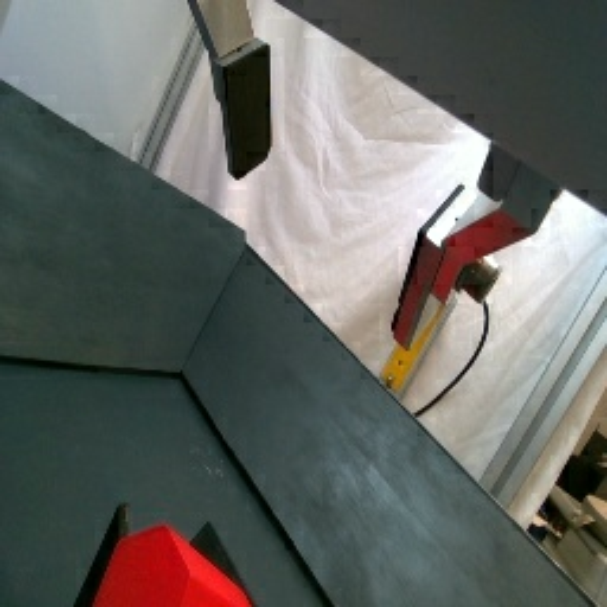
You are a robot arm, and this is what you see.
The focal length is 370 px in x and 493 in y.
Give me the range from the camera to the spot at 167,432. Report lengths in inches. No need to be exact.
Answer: I'd estimate 17 inches.
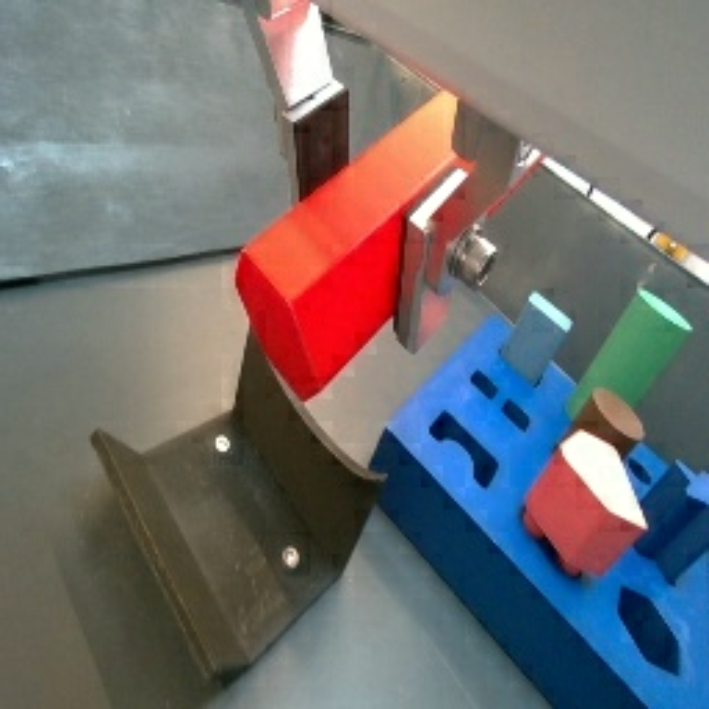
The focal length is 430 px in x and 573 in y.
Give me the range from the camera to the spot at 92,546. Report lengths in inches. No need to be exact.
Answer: I'd estimate 9 inches.
